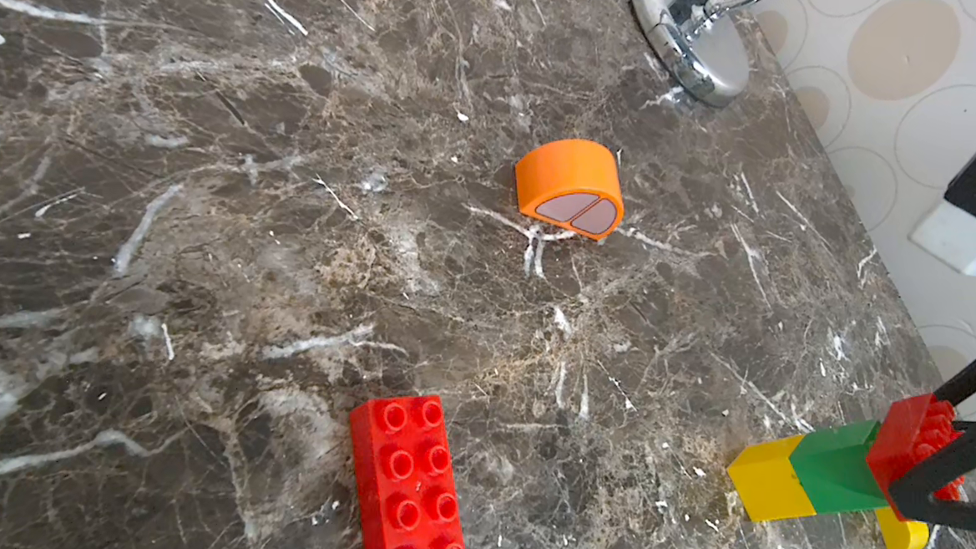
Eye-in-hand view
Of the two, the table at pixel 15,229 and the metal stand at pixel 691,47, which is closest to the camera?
table
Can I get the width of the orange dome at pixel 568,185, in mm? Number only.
58
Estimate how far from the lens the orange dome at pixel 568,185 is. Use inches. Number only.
11.9
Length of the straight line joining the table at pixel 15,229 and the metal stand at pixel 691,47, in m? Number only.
0.505
